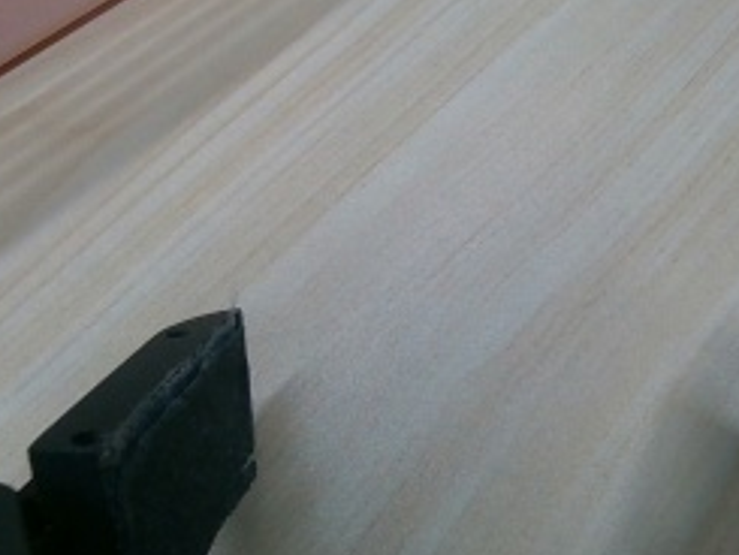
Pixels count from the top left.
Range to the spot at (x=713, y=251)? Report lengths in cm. Looks like 11.5 cm.
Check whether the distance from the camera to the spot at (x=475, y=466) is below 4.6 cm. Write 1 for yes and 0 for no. 0
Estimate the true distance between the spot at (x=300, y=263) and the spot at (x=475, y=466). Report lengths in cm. Roughly 4.8 cm.
